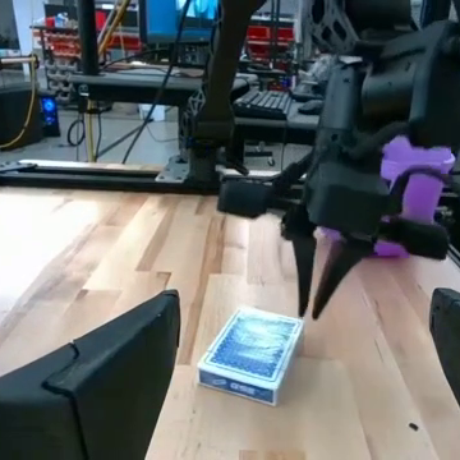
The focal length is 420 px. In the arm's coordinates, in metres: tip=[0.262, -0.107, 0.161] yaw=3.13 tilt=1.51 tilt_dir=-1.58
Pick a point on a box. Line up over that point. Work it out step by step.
Box: pixel (245, 359)
Going straight down, the gripper lands: below the image
Gap right in the image ≈ -0.020 m
Gap up in the image ≈ 0.174 m
Image right, in the arm's axes = (cos(yaw), sin(yaw)) = (cos(3.13), sin(3.13)) = (-1.000, 0.012)
Image up, in the arm's axes = (-sin(yaw), cos(yaw)) = (-0.012, -1.000)
Move = gap right * image right + gap up * image up = -0.020 * (-1.000, 0.012) + 0.174 * (-0.012, -1.000) = (0.018, -0.174) m
Target = tip + move = (0.262, -0.107) + (0.018, -0.174) = (0.280, -0.281) m
Distance to move = sqrt(0.018^2 + (-0.174)^2) = 0.175 m
Lined up already (within 0.02 m)? 0.175 >= 0.02, so no
